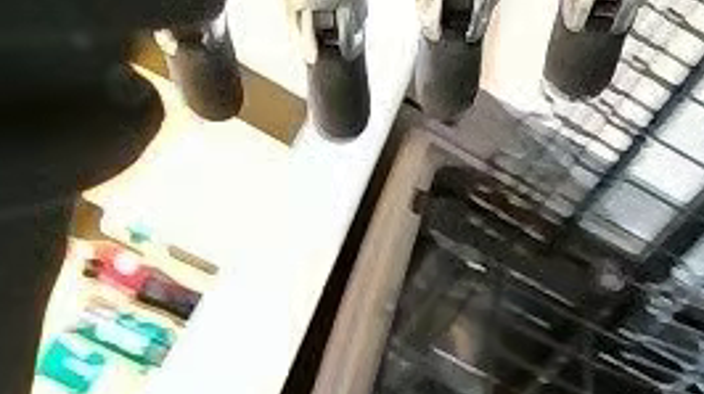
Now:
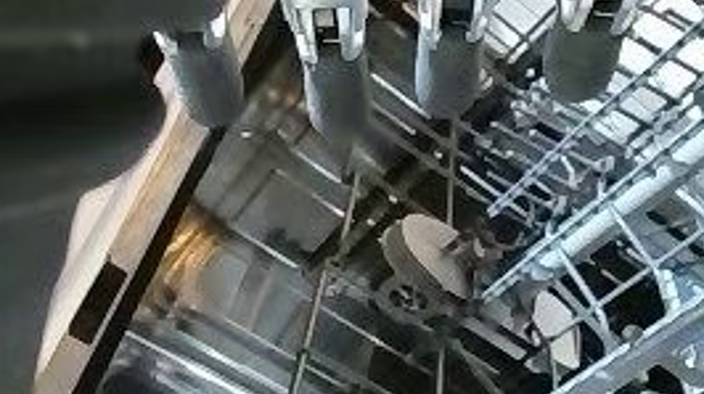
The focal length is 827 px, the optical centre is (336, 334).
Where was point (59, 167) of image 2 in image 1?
on the gripper
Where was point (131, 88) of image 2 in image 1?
on the gripper
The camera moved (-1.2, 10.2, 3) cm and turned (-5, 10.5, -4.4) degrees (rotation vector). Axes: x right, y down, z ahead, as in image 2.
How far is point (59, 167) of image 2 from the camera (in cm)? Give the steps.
Match in image 1: it moves with the camera, so can't triangulate
Depth ≈ 5.7 cm
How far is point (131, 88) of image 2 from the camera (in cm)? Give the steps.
Match in image 1: it moves with the camera, so can't triangulate
Depth ≈ 6.3 cm
